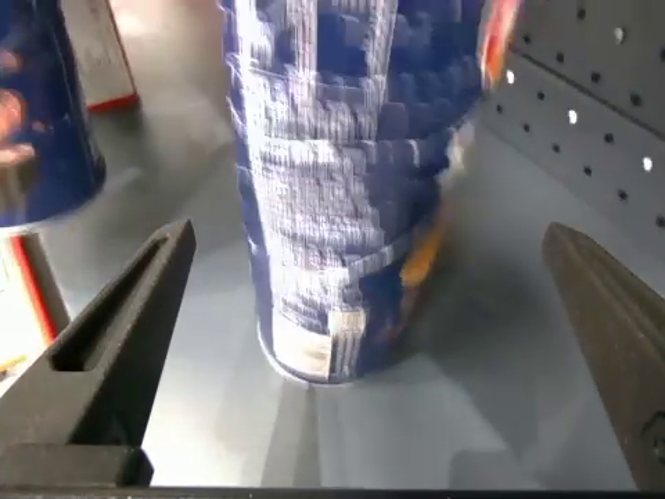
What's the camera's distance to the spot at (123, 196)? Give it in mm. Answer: Roughly 272 mm.
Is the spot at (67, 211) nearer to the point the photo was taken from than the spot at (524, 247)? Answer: Yes.
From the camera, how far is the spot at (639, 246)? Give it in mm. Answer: Roughly 259 mm.
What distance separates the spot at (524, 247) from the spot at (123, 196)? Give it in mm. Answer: Roughly 236 mm.
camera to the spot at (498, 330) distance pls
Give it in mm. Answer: Roughly 223 mm.
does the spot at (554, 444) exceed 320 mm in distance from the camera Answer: No.
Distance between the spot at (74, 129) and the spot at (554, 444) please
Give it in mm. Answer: Roughly 230 mm.
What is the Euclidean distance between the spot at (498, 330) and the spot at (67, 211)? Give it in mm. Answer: Roughly 199 mm.
